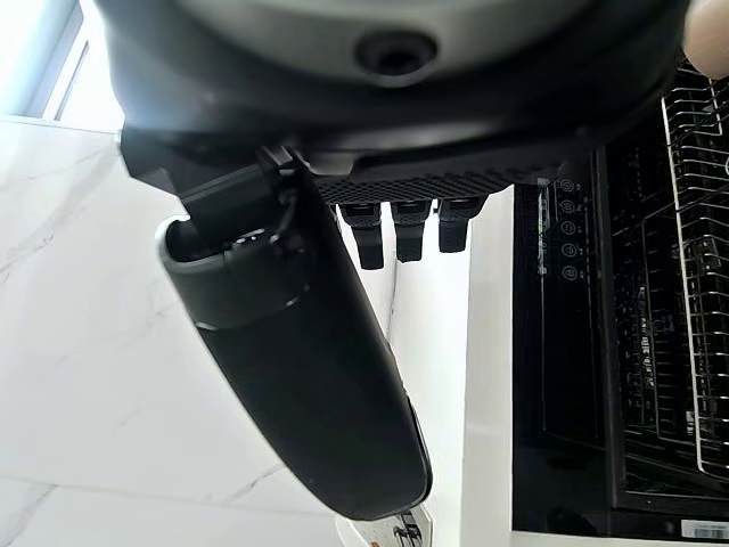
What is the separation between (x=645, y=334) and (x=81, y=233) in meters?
1.07

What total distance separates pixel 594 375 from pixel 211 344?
38.3 centimetres

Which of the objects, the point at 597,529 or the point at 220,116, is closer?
the point at 220,116

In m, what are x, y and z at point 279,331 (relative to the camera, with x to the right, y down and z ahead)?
(-0.015, 0.008, 0.061)

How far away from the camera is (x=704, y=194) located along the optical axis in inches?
15.11

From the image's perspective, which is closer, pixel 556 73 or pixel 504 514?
pixel 556 73

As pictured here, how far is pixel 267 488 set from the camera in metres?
0.73

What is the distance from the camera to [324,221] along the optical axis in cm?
6.3

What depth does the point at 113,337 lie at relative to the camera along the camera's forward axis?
0.76m

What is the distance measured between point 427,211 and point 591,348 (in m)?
0.30

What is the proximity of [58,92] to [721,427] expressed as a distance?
1504mm

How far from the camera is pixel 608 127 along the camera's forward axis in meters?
0.05

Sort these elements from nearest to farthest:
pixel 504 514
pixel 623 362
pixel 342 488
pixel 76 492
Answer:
pixel 342 488 → pixel 504 514 → pixel 623 362 → pixel 76 492

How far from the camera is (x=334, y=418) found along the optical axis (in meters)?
0.07

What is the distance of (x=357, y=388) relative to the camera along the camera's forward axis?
70 mm

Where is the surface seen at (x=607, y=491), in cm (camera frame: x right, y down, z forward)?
(22.3, 18.8, 31.2)

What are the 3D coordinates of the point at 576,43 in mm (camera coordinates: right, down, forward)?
(27, -31, 43)

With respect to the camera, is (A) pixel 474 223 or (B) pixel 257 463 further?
(B) pixel 257 463

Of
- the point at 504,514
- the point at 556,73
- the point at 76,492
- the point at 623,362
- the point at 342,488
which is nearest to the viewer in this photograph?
the point at 556,73

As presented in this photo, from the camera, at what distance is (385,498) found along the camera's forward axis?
0.08 m

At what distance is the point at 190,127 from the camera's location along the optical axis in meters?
0.05

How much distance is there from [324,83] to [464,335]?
11.53 inches

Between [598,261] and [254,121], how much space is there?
0.42m
